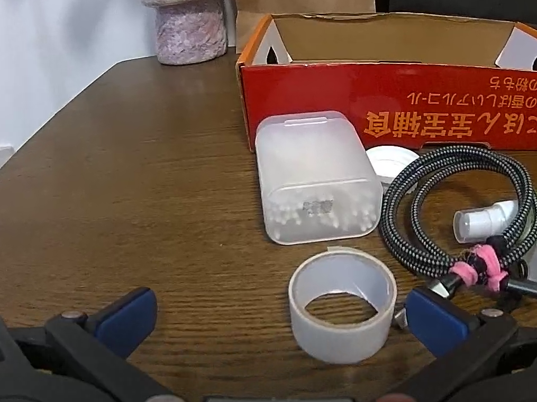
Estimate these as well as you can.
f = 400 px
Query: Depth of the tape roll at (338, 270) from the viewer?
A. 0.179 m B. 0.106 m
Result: A
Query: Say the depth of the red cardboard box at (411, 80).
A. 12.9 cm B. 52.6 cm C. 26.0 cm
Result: C
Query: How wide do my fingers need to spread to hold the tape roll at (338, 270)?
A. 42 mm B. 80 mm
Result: A
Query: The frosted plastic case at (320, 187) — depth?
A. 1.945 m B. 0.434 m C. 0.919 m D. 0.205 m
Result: D
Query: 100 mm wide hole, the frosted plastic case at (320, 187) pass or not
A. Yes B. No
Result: A
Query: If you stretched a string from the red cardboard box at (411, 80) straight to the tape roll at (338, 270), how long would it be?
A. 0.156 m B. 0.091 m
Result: A
